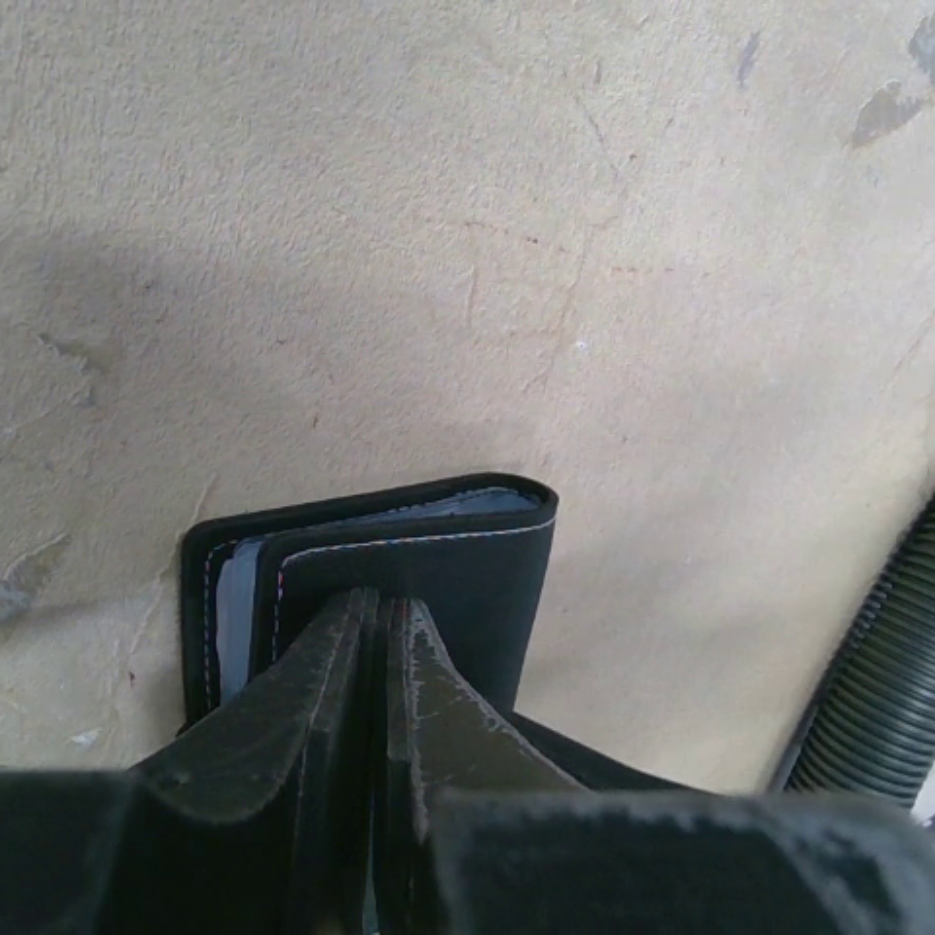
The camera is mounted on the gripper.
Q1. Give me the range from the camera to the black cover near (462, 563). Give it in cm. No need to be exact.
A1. roughly 17 centimetres

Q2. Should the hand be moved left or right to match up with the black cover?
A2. right

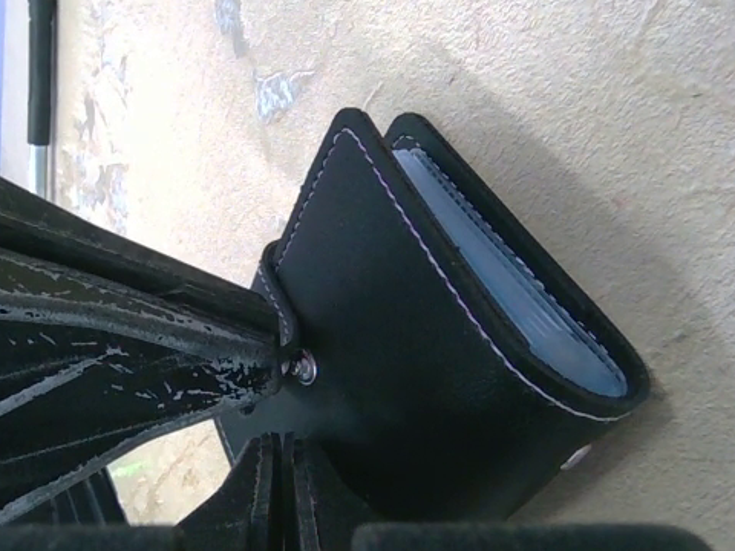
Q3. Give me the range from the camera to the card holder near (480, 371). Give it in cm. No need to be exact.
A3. roughly 10 centimetres

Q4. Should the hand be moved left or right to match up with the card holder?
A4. right

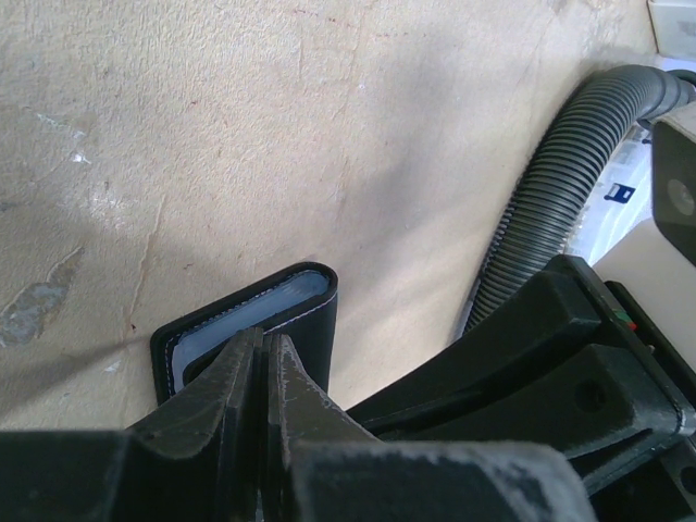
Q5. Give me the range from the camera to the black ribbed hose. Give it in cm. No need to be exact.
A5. roughly 36 centimetres

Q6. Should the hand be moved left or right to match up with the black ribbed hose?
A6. right

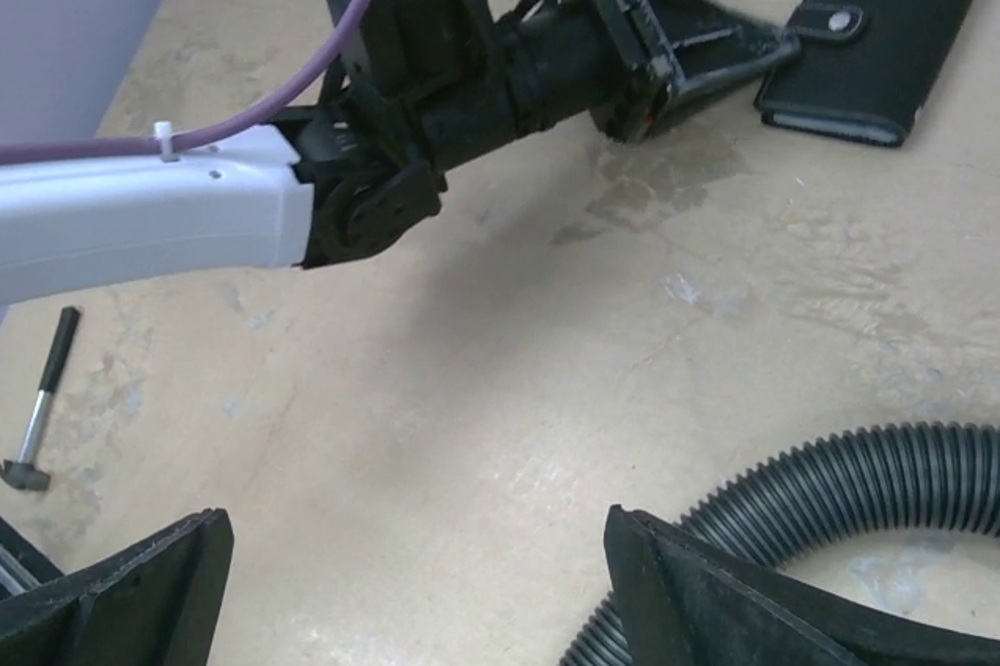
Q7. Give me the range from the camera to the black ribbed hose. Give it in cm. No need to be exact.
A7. roughly 27 centimetres

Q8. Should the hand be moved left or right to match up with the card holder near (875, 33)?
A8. right

